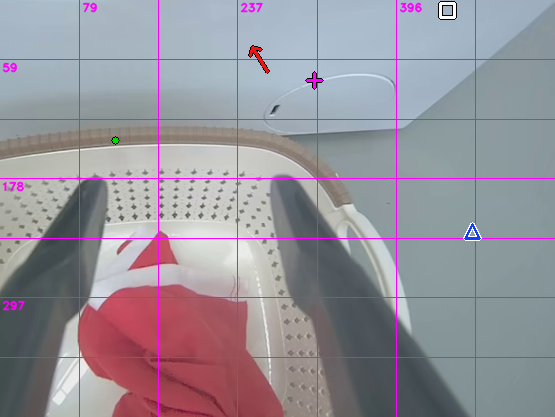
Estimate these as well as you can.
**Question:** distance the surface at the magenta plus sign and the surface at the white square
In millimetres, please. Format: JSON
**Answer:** {"value_mm": 100}

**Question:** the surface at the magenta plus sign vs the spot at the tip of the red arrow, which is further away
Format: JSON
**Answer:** {"value": "surface at the magenta plus sign"}

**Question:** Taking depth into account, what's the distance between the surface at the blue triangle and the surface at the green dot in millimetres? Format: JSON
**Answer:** {"value_mm": 386}

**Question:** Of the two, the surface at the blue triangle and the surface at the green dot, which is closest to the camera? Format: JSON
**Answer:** {"value": "surface at the green dot"}

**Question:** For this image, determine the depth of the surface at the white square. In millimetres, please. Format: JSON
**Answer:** {"value_mm": 282}

